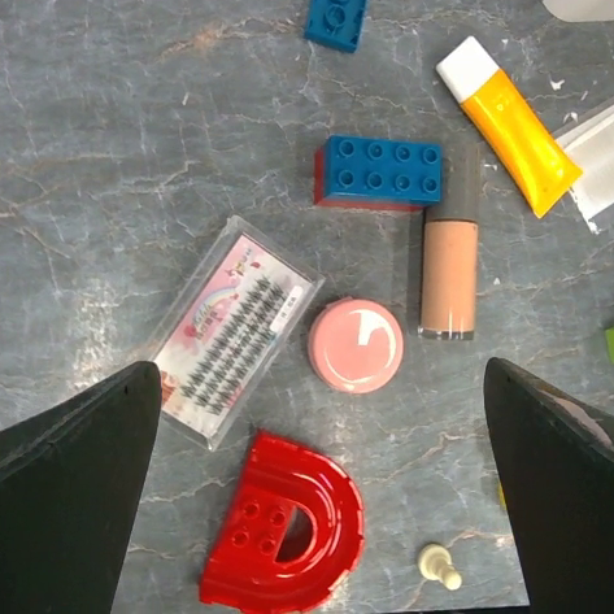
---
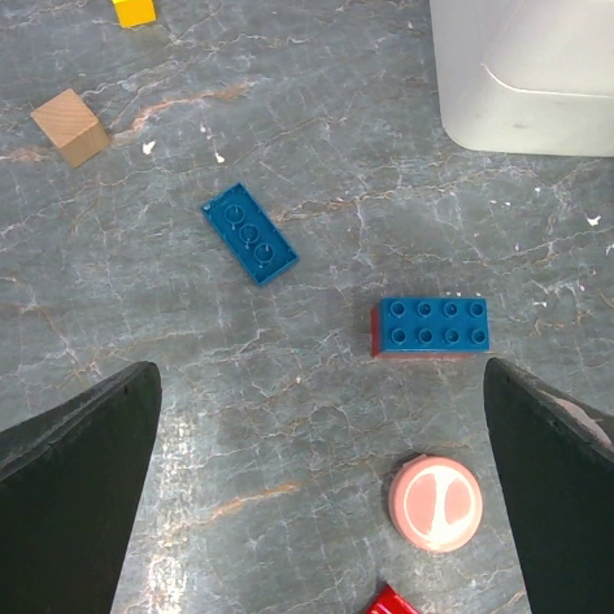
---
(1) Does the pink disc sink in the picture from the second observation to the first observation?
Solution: no
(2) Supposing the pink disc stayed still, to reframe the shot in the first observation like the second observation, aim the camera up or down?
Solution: up
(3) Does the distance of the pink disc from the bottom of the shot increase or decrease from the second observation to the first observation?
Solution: increase
